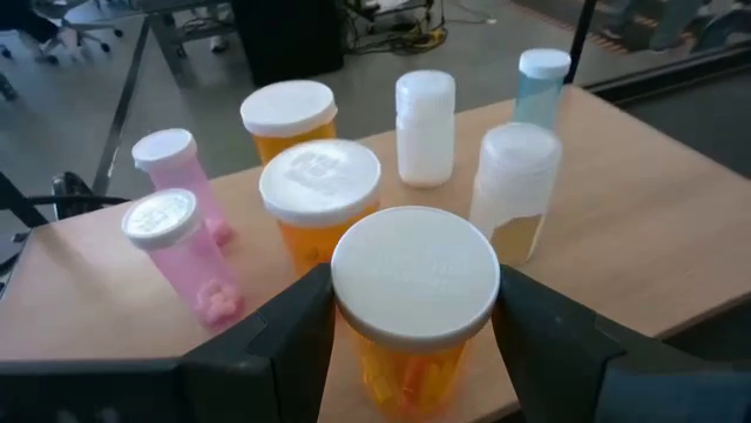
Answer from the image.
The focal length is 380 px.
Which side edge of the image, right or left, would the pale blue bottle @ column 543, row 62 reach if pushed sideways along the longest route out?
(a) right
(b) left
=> b
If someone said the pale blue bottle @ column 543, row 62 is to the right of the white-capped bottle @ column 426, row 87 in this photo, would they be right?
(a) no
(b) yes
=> b
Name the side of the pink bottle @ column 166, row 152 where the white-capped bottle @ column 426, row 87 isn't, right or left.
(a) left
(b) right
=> a
